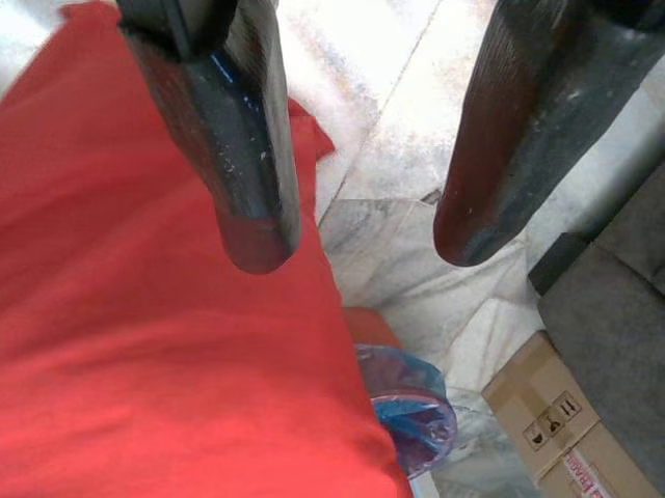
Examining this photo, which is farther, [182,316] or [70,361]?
[182,316]

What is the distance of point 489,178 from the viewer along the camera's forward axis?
2.81 inches

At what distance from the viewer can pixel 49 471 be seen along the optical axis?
18.8 centimetres

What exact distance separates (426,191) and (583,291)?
1.131 ft

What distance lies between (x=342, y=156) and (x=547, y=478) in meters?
0.816

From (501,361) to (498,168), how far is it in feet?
3.532

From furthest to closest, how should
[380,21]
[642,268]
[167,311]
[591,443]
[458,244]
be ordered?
[591,443] → [642,268] → [380,21] → [167,311] → [458,244]

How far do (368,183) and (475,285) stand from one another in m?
0.354

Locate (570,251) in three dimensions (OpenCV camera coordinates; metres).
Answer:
(0.470, -0.005, 0.813)

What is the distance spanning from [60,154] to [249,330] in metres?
0.172

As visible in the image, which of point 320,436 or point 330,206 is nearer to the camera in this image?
point 320,436

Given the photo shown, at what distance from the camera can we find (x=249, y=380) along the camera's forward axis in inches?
9.43

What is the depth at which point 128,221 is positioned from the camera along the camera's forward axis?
0.258 metres

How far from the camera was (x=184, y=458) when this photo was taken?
0.214 m

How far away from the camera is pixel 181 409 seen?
0.218 metres

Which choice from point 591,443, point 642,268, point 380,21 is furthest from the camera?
point 591,443

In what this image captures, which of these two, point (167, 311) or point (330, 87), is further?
point (330, 87)

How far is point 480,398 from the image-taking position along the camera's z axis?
43.36 inches

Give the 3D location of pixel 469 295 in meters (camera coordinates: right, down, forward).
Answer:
(0.289, 0.089, 0.888)

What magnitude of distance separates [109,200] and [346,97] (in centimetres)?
44.4

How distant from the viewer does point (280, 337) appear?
0.267 m

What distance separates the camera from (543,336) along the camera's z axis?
0.965 metres

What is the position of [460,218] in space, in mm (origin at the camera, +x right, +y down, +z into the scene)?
(27, -8, 88)
